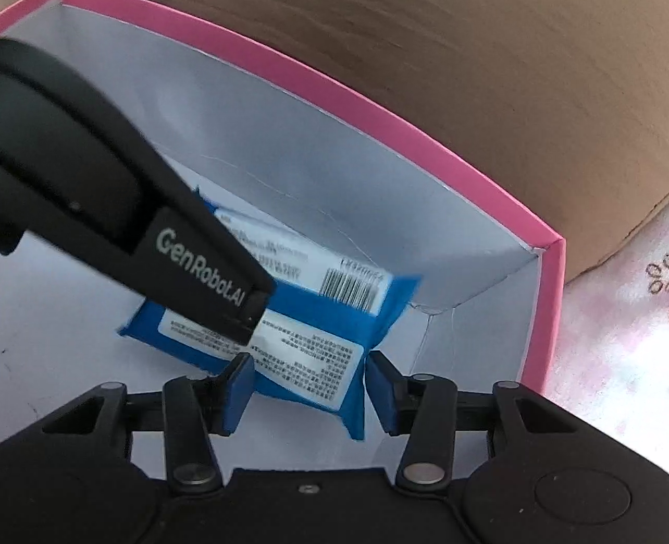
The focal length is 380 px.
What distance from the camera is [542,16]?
98 mm

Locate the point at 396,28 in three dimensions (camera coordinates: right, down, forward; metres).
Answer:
(0.024, -0.088, 0.120)

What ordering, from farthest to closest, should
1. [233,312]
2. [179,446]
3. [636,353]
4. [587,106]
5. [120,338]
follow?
[120,338]
[636,353]
[587,106]
[233,312]
[179,446]

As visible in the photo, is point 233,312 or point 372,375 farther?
point 372,375

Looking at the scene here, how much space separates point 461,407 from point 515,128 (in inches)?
4.02

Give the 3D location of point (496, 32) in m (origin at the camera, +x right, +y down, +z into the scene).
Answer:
(0.058, -0.083, 0.108)

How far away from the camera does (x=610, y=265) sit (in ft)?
0.53

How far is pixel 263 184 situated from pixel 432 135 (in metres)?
0.09

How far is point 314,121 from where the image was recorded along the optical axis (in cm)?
14.9

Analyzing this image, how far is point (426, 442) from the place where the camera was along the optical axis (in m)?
0.07

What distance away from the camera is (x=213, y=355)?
0.16 metres

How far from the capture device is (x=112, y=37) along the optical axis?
14.4cm

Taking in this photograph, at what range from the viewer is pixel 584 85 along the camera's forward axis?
0.352ft

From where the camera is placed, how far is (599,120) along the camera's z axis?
11.3cm

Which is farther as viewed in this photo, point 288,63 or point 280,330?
point 280,330

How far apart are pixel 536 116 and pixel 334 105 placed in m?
0.08

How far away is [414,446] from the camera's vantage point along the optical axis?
0.07 metres

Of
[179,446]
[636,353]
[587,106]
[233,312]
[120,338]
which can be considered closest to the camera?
[179,446]

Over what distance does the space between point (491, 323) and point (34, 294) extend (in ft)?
0.75

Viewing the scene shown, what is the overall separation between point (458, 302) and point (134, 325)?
0.534 ft

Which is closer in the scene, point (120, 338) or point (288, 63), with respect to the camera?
point (288, 63)

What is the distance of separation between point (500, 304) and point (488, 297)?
14 mm

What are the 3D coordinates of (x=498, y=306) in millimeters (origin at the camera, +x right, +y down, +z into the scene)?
(74, 15, 163)
